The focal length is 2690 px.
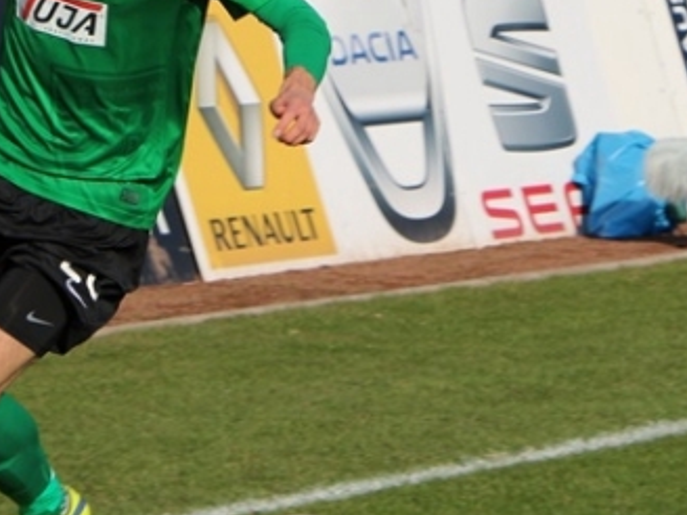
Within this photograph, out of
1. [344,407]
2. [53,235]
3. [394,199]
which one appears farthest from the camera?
[394,199]

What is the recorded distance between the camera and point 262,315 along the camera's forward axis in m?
11.5

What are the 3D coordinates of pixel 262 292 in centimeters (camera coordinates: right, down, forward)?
(-37, 16, 1223)

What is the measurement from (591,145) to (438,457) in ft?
18.3

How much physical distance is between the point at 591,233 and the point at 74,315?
25.6ft

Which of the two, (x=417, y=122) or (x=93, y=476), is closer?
(x=93, y=476)

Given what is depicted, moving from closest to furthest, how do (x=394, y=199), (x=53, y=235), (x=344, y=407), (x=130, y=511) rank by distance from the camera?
(x=53, y=235) < (x=130, y=511) < (x=344, y=407) < (x=394, y=199)

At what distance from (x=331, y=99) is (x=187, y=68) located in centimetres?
641

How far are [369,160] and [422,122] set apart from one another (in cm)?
41

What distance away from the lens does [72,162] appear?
6663 millimetres

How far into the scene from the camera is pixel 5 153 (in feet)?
22.0

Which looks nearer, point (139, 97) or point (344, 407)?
point (139, 97)

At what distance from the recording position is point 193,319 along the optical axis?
11453 millimetres

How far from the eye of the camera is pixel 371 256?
43.2 feet

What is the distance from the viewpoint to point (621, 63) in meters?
14.5

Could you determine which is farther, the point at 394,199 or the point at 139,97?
the point at 394,199

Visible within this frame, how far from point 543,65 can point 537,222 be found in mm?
837

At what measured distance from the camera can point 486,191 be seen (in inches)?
542

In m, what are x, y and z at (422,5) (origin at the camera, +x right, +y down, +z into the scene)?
(0.40, -1.28, 13.67)

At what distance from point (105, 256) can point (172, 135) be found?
361mm

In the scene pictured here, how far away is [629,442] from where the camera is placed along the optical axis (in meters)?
9.12

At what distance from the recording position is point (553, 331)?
11.3m

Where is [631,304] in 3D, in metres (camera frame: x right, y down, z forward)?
(1.28, 0.21, 12.03)
